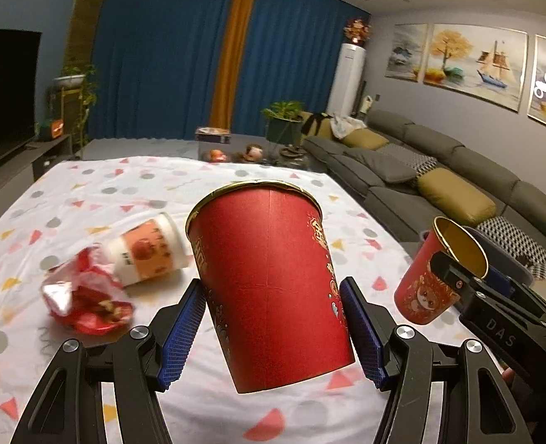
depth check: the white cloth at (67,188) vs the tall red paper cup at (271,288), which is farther white cloth
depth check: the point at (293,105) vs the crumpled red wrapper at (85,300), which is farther point at (293,105)
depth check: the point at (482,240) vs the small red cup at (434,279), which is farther point at (482,240)
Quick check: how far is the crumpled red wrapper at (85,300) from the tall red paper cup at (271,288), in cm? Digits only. 18.5
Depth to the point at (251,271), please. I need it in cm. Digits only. 9.1
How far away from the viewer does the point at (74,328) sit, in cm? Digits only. 15.4
